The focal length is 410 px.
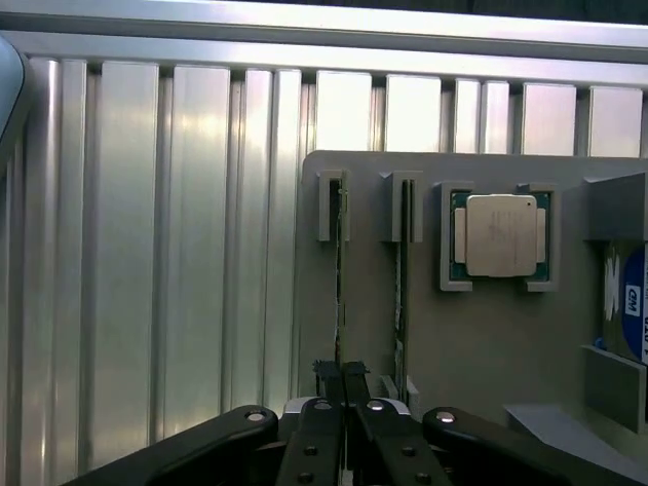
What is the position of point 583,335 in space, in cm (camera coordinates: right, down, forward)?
(14.8, 5.3, 22.7)

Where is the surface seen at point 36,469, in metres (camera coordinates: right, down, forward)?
(-0.163, 0.128, 0.225)

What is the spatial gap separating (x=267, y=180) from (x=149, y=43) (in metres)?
0.100

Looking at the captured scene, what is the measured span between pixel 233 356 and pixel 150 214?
3.64 inches

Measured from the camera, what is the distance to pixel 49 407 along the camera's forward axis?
0.225 meters

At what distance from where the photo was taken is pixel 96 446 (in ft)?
0.740

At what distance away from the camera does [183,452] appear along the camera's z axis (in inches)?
3.26

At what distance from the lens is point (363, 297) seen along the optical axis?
8.75 inches

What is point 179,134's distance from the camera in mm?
227

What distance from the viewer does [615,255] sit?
212 millimetres

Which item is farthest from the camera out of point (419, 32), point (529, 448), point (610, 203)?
point (419, 32)

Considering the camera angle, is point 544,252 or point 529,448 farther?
point 544,252

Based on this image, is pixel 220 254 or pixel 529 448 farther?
pixel 220 254

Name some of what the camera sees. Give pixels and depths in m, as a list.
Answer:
- grey holder block (480, 335): 0.224 m
- processor (499, 235): 0.210 m
- ram (339, 274): 0.219 m
- blue-labelled hard drive (634, 315): 0.200 m

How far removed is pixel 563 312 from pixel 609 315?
0.022 metres

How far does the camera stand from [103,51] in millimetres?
223

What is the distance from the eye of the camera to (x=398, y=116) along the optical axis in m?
0.230

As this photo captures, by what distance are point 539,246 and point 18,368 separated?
29.5 centimetres
